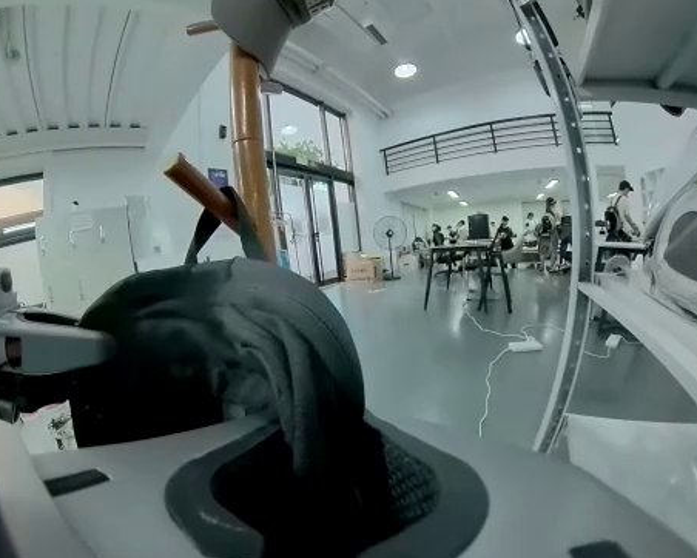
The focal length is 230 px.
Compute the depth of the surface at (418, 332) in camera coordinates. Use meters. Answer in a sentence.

Measured from the camera, the surface at (418, 332) is 2.13 metres away.

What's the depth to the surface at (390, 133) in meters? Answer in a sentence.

The range from the camera to the surface at (390, 133) is 5.74 metres.

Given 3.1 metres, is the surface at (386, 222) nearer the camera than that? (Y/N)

N

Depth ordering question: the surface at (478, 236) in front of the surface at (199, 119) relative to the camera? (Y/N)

N

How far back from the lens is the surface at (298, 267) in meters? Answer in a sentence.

The depth of the surface at (298, 267) is 4.39 metres.

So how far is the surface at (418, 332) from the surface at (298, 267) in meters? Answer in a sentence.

From the surface at (418, 332) to the surface at (298, 267) it is 2.87 metres.

